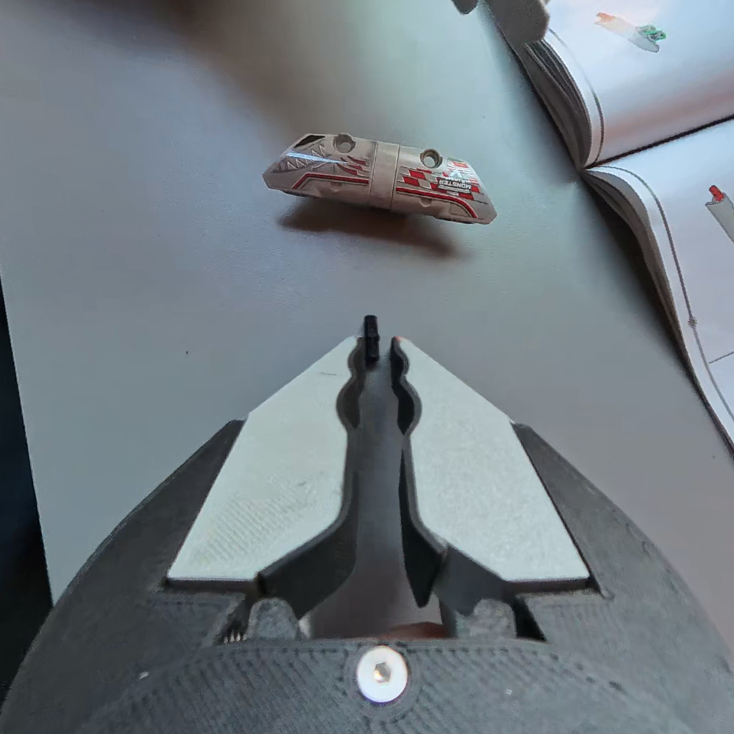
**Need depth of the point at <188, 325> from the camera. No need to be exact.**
15 cm.

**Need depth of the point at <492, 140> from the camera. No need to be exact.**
18 cm.

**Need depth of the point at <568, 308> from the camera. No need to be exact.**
16 cm.

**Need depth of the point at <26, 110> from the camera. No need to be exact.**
17 cm.

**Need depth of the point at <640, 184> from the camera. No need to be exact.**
16 cm.

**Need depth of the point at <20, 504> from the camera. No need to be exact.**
16 cm.

